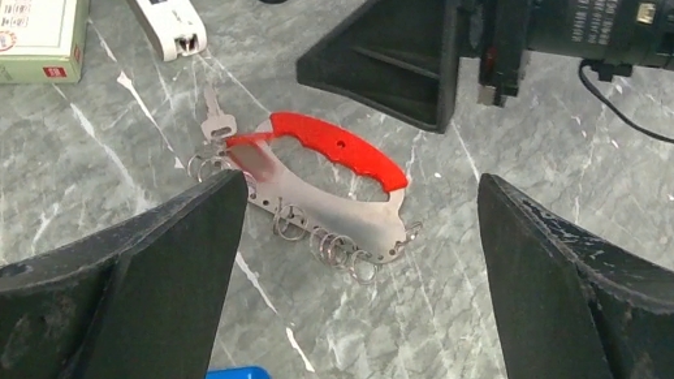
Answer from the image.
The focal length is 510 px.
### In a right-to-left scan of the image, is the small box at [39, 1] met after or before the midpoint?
after

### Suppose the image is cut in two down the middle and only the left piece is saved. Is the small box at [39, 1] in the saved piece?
yes

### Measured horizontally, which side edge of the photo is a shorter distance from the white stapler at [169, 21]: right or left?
left

